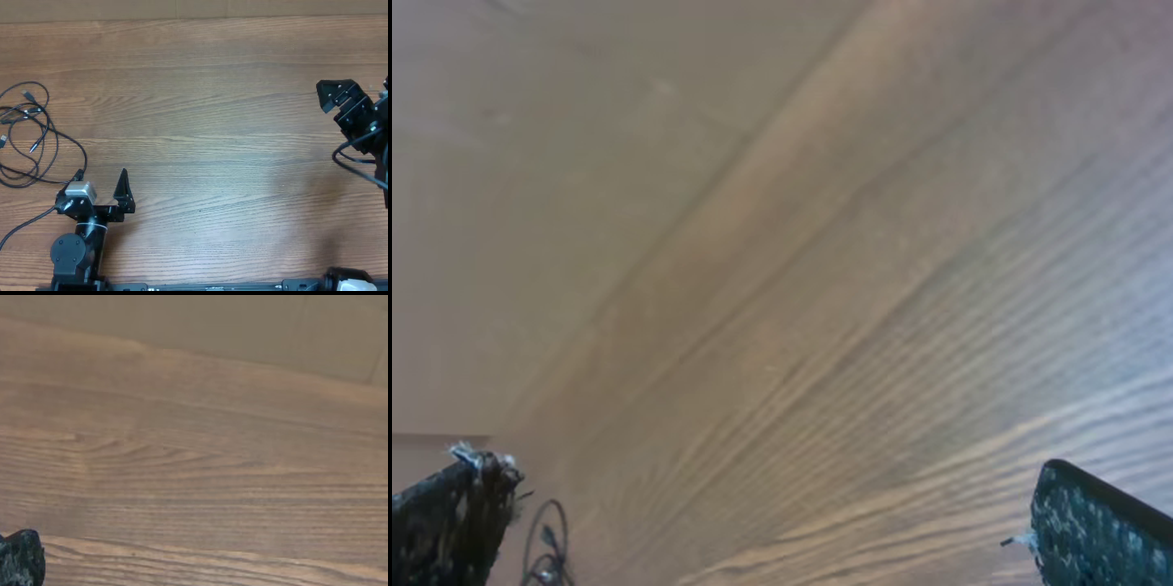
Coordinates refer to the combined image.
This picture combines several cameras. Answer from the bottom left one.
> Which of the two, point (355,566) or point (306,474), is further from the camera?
That would be point (306,474).
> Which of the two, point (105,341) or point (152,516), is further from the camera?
That would be point (105,341).
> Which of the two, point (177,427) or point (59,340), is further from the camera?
That would be point (59,340).
